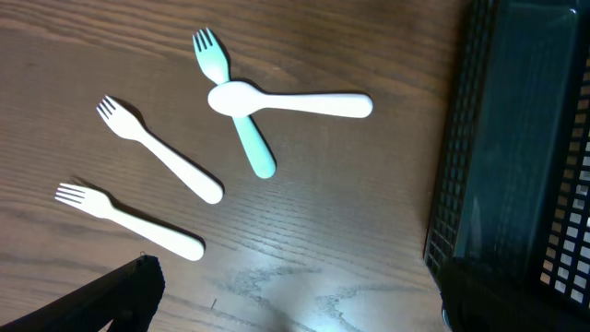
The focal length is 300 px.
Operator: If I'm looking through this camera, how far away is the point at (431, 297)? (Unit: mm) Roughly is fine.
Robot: 304
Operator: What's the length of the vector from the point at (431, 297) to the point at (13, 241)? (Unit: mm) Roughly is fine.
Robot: 453
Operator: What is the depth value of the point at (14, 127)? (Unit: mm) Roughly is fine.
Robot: 314
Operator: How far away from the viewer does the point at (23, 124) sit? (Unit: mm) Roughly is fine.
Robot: 313
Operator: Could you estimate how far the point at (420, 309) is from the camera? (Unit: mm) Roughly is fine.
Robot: 306
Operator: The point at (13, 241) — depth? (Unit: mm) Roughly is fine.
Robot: 325
